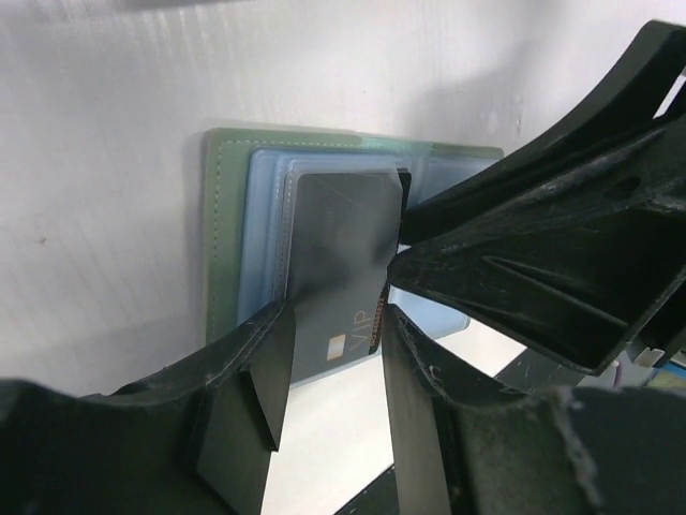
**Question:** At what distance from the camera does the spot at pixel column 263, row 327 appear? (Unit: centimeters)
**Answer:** 11.3 cm.

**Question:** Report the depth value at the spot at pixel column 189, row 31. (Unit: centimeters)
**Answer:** 11.1 cm.

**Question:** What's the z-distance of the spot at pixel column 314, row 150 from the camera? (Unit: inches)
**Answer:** 5.8 in.

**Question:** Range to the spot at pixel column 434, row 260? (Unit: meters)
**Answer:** 0.157 m.

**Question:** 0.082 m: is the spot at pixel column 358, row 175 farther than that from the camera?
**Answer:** Yes.

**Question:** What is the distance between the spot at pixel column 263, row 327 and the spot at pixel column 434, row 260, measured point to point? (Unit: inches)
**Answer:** 2.9 in.

